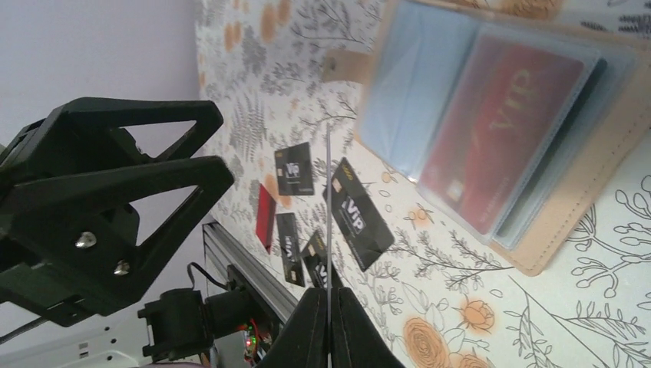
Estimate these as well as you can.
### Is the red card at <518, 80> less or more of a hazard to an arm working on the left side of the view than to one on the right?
less

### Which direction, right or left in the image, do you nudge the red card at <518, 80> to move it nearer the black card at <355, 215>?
left

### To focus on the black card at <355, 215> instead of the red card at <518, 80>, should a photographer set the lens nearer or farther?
farther

